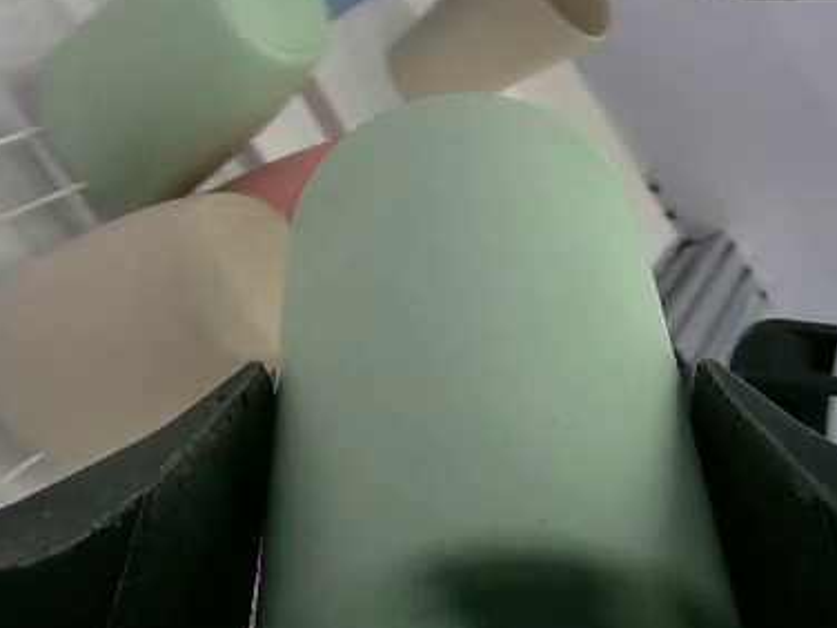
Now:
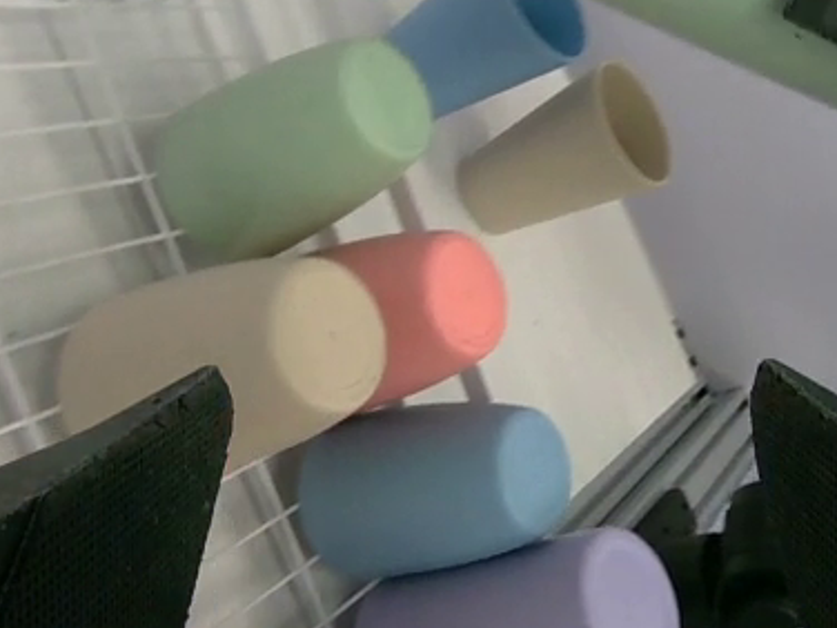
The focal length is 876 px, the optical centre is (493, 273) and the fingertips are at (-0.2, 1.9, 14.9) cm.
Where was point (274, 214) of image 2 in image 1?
[178, 146]
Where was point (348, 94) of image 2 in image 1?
[225, 1]
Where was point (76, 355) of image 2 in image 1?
out of view
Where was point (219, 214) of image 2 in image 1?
[120, 156]
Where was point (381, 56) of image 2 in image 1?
out of view
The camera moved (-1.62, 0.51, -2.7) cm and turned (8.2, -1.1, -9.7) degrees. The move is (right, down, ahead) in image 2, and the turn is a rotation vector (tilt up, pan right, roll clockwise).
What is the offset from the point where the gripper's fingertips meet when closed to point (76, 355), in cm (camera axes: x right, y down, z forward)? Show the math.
Same point in image 1: out of view, so can't triangulate
Depth ≈ 31.2 cm
Right of the camera = (x - centre x) * depth / focal length = (76 - 493) * 31.2 / 876 = -14.9 cm
Down from the camera = (y - centre y) * depth / focal length = (355 - 273) * 31.2 / 876 = 2.9 cm
Offset = (right, down, depth) - fingertips = (-14.9, 2.9, 31.2) - (-0.2, 1.9, 14.9) = (-14.7, 1.0, 16.3) cm
Between the fingers? no
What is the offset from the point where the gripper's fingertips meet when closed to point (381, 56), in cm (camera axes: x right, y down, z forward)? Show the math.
Same point in image 1: out of view, so can't triangulate
Depth ≈ 34.5 cm
Right of the camera = (x - centre x) * depth / focal length = (381 - 493) * 34.5 / 876 = -4.4 cm
Down from the camera = (y - centre y) * depth / focal length = (56 - 273) * 34.5 / 876 = -8.5 cm
Offset = (right, down, depth) - fingertips = (-4.4, -8.5, 34.5) - (-0.2, 1.9, 14.9) = (-4.2, -10.4, 19.6) cm
Between the fingers? no
